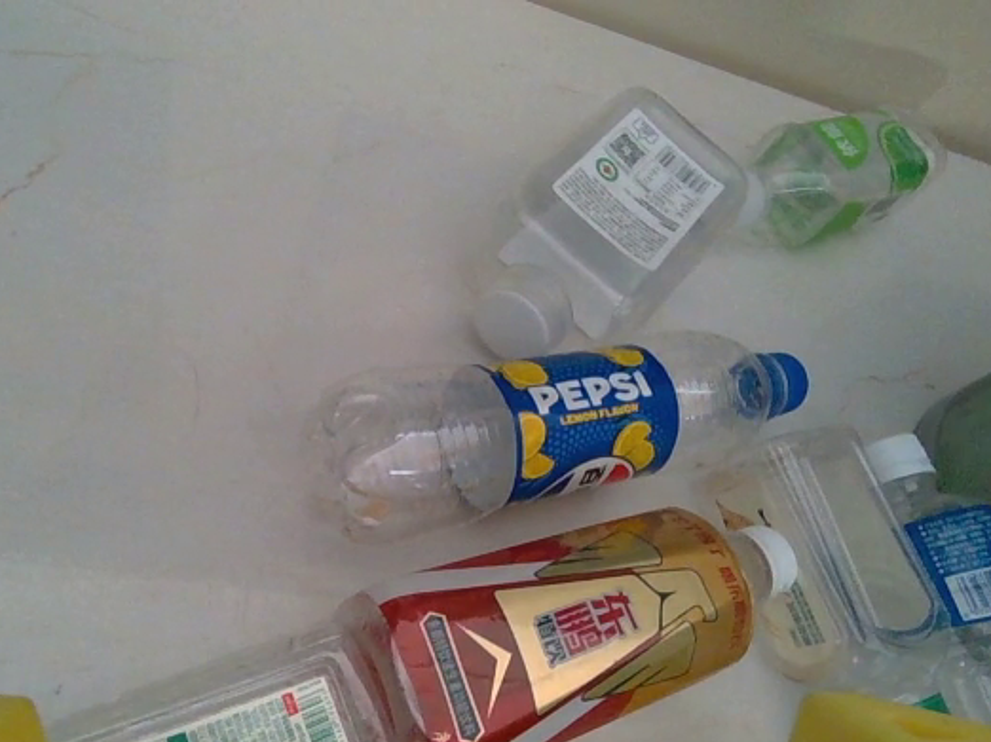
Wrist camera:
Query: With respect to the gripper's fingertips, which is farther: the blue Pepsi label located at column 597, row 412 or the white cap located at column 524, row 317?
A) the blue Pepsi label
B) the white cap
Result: B)
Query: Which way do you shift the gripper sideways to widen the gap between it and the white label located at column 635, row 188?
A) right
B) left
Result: B)
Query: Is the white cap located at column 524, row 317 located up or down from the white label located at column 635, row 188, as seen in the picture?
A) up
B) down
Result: B)
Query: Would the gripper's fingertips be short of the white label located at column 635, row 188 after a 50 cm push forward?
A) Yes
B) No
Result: B)
